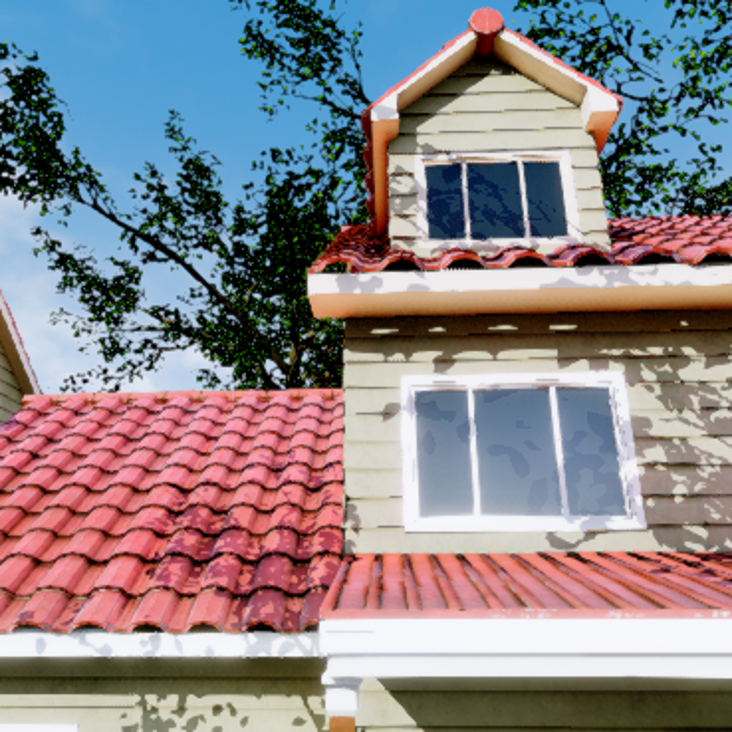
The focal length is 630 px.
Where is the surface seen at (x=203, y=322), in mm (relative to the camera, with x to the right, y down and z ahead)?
(-6189, -1623, 24095)

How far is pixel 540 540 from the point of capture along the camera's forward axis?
17.2 ft

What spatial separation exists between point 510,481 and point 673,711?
208cm

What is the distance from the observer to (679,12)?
14.8 meters

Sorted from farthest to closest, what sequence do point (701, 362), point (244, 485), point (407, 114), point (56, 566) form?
1. point (244, 485)
2. point (407, 114)
3. point (56, 566)
4. point (701, 362)

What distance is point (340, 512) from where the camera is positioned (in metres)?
6.87

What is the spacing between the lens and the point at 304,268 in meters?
18.5

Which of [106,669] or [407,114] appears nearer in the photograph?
[106,669]

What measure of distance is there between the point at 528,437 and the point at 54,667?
16.1ft

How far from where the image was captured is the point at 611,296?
5681 mm

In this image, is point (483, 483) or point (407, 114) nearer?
point (483, 483)

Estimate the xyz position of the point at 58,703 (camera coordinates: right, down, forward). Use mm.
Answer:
(-2850, 3130, 5762)

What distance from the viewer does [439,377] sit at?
579 centimetres

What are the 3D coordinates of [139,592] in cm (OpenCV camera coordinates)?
(-213, 214, 590)

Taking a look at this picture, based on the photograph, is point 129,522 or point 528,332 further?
point 129,522

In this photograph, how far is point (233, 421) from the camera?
8.91 meters

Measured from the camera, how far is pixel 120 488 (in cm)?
741

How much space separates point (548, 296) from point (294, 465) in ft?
12.3

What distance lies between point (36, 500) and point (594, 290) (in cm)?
650

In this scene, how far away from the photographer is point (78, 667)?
5.87 meters

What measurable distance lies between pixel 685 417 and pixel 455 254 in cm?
247

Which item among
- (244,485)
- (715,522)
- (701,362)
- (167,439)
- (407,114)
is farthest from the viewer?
(167,439)

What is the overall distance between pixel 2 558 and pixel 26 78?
17310mm
